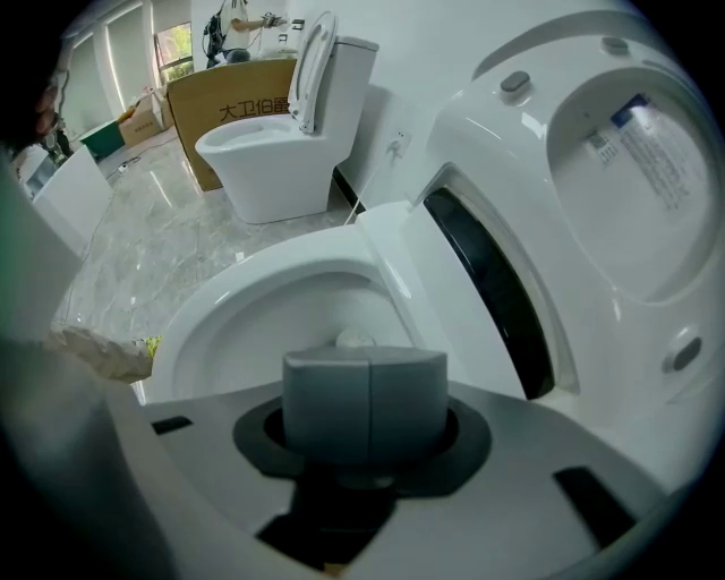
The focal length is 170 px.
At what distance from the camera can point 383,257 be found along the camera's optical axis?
0.244 metres

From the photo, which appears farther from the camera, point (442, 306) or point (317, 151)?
point (317, 151)

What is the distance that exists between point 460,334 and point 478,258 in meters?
0.092

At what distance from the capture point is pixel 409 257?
235 mm

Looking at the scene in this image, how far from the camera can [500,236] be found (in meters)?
0.152

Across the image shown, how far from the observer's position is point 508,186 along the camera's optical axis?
118mm

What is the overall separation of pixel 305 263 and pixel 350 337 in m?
0.213

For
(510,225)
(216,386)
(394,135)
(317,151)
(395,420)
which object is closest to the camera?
(395,420)

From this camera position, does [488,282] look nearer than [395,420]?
No

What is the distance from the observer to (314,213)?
2.587 feet

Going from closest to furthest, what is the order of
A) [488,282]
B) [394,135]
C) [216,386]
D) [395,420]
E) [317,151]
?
[395,420], [488,282], [216,386], [394,135], [317,151]

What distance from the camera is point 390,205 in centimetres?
27.1

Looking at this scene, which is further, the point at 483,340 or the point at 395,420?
the point at 483,340

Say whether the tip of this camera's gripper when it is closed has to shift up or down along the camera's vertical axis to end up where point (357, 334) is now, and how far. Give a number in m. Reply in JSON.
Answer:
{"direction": "down", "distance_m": 0.054}

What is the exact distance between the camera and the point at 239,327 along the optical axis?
241mm

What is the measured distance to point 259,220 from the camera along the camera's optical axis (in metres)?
0.674

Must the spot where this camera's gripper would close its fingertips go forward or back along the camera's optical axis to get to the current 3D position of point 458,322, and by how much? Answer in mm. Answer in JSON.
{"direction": "forward", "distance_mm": 81}

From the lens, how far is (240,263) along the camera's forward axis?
0.701 ft

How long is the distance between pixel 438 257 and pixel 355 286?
17.9 centimetres

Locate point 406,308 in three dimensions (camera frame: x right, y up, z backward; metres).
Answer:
(0.059, -0.029, -0.224)

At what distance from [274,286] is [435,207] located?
0.817 ft

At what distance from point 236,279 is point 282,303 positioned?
103 mm

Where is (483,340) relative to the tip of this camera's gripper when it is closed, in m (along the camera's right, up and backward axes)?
(0.144, -0.007, -0.060)

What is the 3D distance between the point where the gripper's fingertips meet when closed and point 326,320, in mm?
273

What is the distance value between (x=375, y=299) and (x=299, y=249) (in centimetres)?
17.9

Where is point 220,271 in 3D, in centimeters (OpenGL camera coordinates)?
(-56.6, 6.4, -56.7)

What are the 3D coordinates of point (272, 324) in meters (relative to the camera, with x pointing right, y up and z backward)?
(-0.168, -0.070, -0.296)
